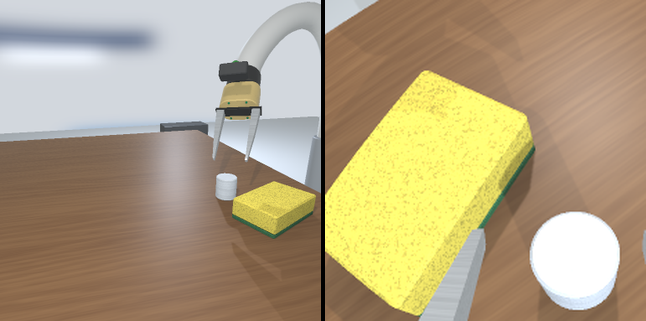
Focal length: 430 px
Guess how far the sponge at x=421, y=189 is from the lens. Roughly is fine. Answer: Around 208 millimeters.
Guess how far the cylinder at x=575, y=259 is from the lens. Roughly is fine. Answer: Around 169 millimeters.
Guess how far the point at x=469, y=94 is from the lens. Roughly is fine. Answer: Around 228 millimeters.
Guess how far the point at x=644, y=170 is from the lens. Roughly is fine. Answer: Around 222 millimeters.
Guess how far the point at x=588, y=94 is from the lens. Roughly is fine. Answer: Around 253 millimeters.
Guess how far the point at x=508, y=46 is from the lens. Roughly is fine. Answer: Around 286 millimeters.
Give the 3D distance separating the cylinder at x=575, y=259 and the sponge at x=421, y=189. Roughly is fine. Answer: Around 83 millimeters.
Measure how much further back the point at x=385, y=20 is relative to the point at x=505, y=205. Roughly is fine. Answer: Around 99 millimeters.
